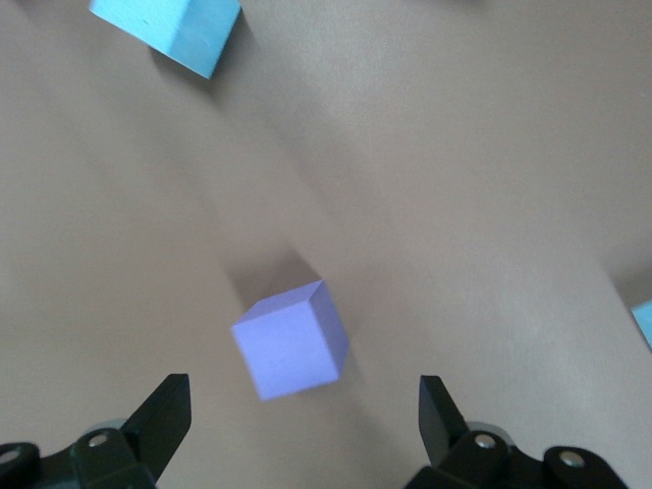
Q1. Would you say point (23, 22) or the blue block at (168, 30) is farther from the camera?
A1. I'd go with point (23, 22).

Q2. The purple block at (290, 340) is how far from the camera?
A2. Its depth is about 27.3 cm.

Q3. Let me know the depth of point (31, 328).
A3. Maybe 37.5 cm.

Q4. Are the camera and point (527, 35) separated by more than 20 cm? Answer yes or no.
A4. Yes.

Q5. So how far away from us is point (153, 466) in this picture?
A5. Depth: 12.3 cm.

